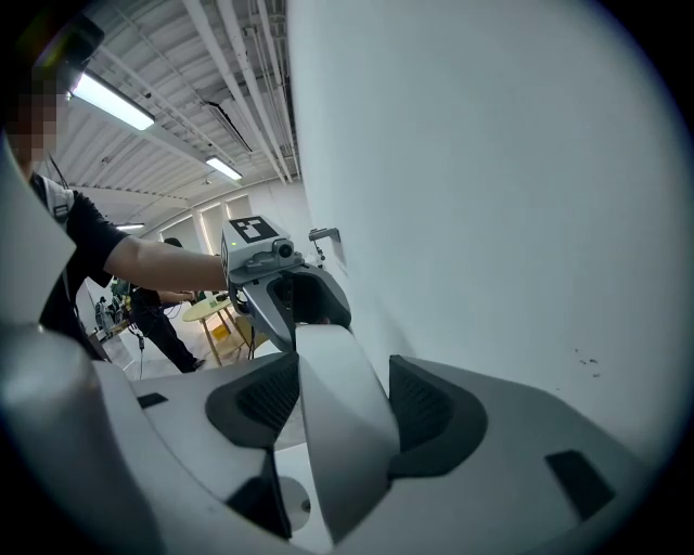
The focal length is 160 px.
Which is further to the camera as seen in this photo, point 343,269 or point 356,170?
point 343,269

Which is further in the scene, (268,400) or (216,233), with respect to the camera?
(216,233)

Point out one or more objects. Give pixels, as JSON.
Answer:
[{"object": "lid", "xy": [337, 374]}]

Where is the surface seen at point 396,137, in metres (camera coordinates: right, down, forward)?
(0.050, -0.136, 0.128)

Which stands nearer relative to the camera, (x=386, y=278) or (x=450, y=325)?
(x=450, y=325)

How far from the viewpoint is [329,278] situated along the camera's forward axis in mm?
208

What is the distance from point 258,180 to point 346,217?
16.444 ft

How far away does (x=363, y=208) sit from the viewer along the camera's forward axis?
27.3 cm

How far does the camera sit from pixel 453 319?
4.91 inches

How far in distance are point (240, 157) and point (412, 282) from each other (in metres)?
4.144

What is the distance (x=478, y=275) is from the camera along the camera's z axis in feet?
0.303

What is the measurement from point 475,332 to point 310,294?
0.186 meters

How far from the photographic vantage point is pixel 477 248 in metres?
0.088

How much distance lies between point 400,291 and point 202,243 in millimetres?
6307

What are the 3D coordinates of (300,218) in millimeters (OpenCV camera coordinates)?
(-1338, -1711, 4662)

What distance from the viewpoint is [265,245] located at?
0.188 meters

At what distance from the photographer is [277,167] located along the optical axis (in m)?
3.010

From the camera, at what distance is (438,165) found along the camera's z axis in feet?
0.319
